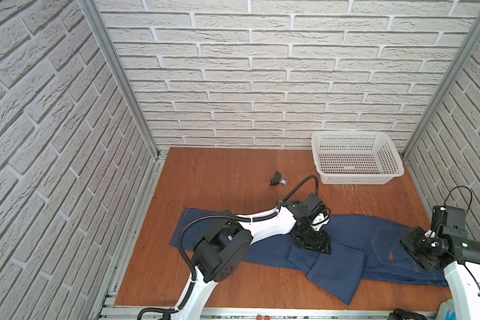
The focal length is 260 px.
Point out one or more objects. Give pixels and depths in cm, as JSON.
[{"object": "small black clip object", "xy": [277, 179], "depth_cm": 112.1}, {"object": "white plastic laundry basket", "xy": [339, 157], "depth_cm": 123.4}]
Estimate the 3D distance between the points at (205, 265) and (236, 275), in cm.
36.0
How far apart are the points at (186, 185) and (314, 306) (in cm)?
69.0
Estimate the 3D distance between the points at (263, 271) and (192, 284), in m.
0.357
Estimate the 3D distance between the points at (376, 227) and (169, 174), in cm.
88.0
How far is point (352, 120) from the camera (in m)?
1.162
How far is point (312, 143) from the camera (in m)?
1.149
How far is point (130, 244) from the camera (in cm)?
96.0
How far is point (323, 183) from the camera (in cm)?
112.1
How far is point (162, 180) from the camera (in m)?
1.137
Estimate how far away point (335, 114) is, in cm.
113.6
